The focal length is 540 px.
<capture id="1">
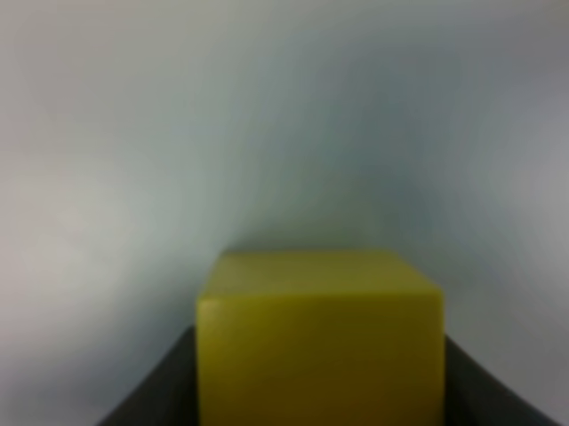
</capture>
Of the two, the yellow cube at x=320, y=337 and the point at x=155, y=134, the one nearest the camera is the yellow cube at x=320, y=337.
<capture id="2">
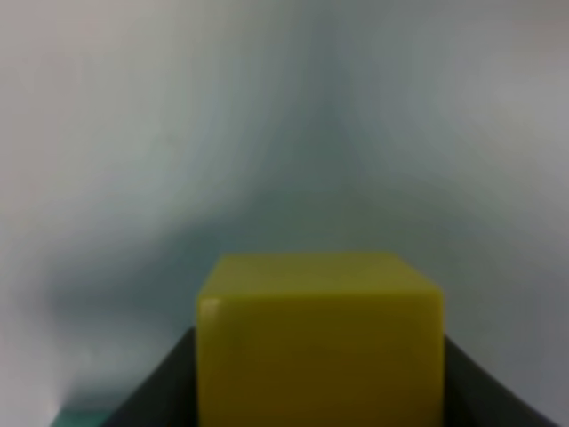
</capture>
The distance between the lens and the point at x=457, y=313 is 0.158 m.
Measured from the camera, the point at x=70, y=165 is 0.149 m away.
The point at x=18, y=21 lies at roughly 0.144 m from the camera.
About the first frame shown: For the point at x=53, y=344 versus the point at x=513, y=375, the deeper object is the point at x=53, y=344.
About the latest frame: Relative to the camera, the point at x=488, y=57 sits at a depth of 0.150 m.
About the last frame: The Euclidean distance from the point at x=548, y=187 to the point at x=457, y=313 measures 0.044 m.
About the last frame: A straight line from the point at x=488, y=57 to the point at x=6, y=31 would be 0.129 m long.
